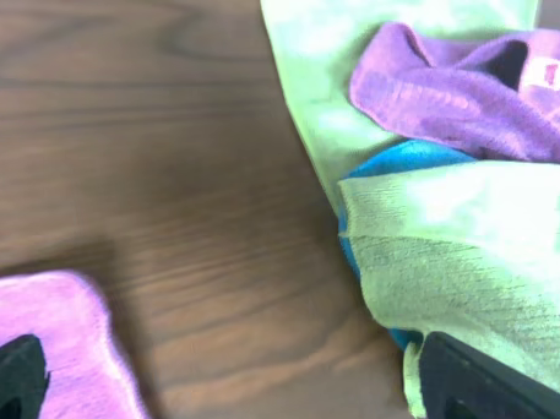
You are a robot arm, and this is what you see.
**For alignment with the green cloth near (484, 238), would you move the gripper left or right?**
right

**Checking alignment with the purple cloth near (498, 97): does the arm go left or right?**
right

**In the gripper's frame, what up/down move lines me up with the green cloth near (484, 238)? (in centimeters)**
5.0 centimeters down

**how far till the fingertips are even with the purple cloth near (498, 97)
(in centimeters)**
24.4 centimeters

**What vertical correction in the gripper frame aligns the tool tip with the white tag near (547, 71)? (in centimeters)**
4.8 centimeters up

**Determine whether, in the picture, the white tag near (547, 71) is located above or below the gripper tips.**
above

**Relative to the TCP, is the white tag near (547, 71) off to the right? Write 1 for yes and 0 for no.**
1

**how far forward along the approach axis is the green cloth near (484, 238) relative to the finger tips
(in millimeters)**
163 millimeters

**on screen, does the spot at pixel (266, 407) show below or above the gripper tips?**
below

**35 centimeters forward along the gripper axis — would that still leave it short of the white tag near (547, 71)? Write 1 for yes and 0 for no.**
0

